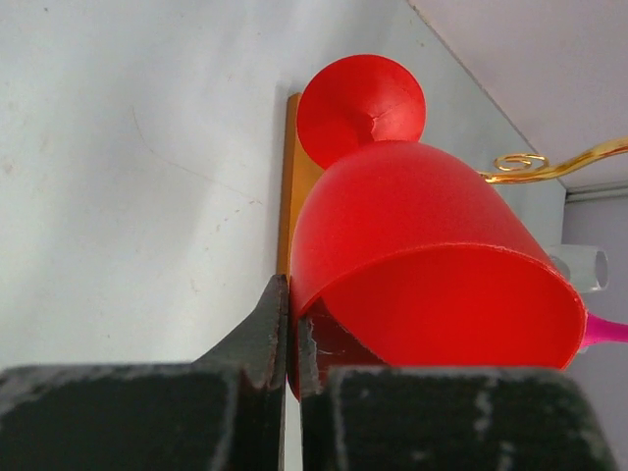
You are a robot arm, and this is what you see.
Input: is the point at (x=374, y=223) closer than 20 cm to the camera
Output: yes
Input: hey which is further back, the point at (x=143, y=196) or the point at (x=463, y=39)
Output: the point at (x=463, y=39)
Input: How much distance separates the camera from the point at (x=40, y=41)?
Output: 31.7 cm
